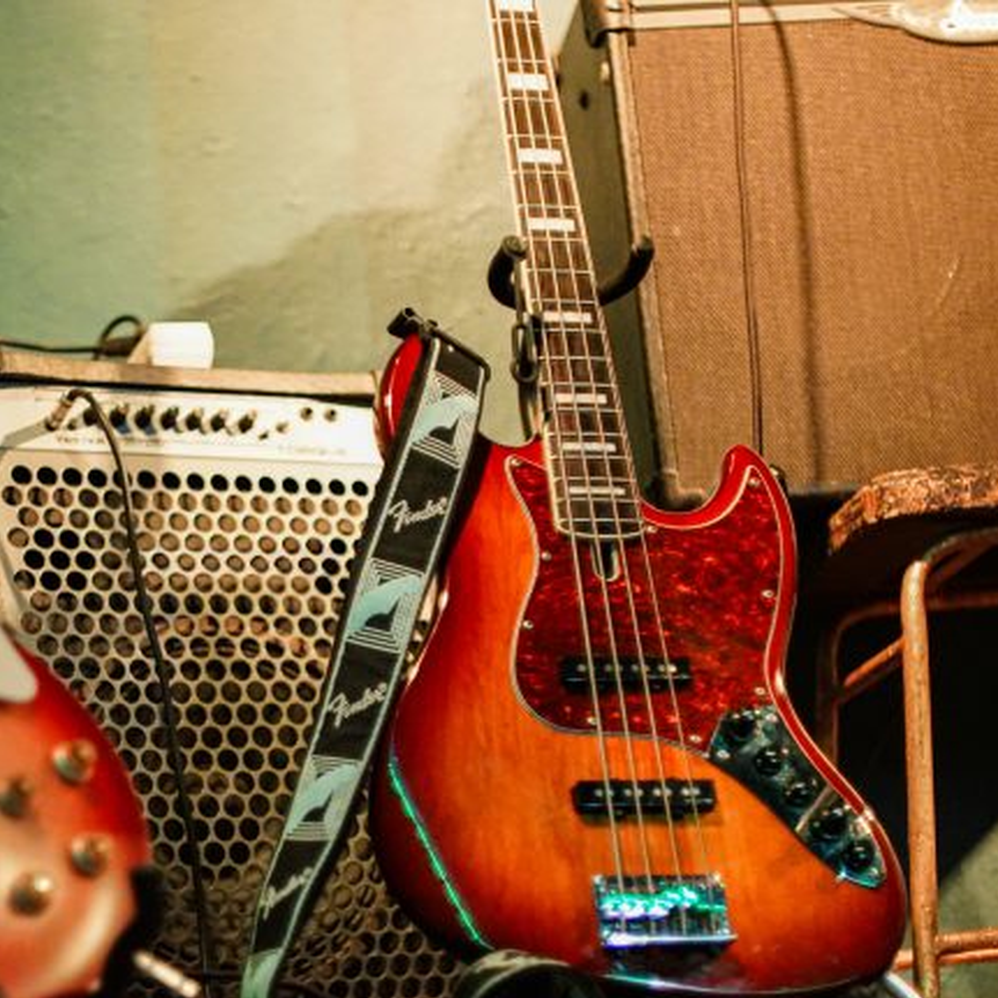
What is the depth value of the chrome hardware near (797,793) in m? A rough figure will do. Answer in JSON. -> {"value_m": 1.8}
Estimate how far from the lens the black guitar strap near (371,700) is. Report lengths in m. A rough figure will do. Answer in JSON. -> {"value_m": 1.8}
